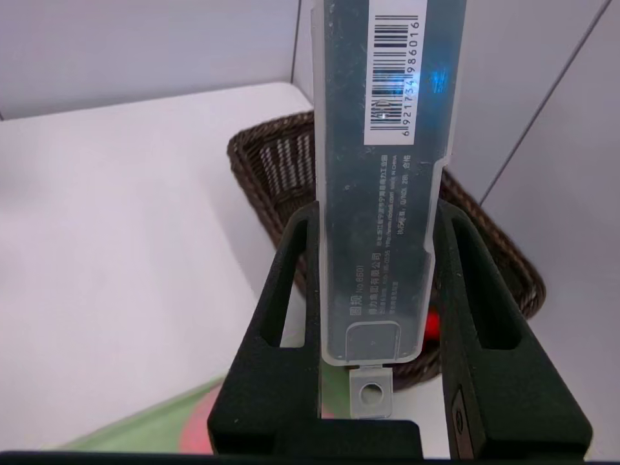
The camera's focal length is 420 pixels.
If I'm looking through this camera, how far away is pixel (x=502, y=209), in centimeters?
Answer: 38.0 centimetres.
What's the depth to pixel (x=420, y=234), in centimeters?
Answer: 11.5 centimetres.
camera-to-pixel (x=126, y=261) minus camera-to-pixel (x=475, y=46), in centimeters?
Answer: 7.9 centimetres.
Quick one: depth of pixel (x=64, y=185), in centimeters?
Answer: 49.0 centimetres.
